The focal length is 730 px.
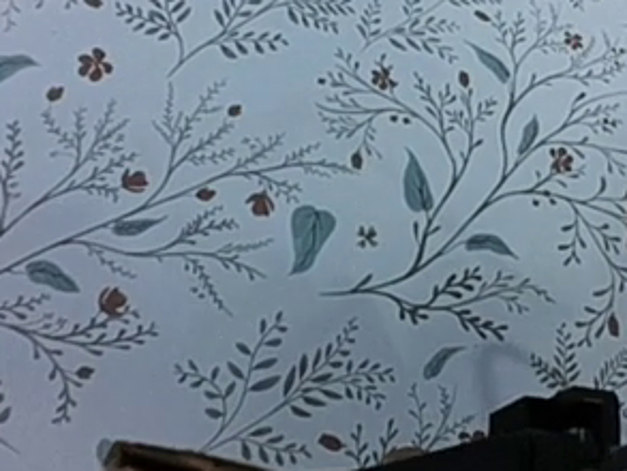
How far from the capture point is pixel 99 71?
1.048 ft

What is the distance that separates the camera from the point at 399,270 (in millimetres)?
325

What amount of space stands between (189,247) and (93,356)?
0.200 feet

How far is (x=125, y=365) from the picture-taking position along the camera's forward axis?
0.278 metres

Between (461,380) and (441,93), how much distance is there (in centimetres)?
14.9

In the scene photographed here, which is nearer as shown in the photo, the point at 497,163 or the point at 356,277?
the point at 356,277

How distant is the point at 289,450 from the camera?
282mm

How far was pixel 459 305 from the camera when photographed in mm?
326

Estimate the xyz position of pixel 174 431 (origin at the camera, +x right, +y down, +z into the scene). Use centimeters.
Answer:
(-5.5, 7.5, 27.4)

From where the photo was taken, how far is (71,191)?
29.7 centimetres

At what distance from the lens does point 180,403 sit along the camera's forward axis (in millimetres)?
279

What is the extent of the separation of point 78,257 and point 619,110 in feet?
1.019

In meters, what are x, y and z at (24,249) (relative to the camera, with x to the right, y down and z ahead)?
(-0.118, 0.008, 0.283)

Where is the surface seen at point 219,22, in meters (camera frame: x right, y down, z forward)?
(-0.048, -0.103, 0.347)

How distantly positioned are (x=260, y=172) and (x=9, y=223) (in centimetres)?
11.2

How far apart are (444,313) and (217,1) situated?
0.187 metres

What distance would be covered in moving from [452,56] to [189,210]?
169mm

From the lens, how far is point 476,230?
0.343 metres

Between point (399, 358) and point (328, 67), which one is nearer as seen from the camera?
point (399, 358)

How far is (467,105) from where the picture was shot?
0.370 meters

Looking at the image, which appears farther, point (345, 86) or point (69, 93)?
point (345, 86)

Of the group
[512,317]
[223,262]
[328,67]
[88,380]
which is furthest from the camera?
[328,67]

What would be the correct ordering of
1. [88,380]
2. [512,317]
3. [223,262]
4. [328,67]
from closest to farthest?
[88,380], [223,262], [512,317], [328,67]
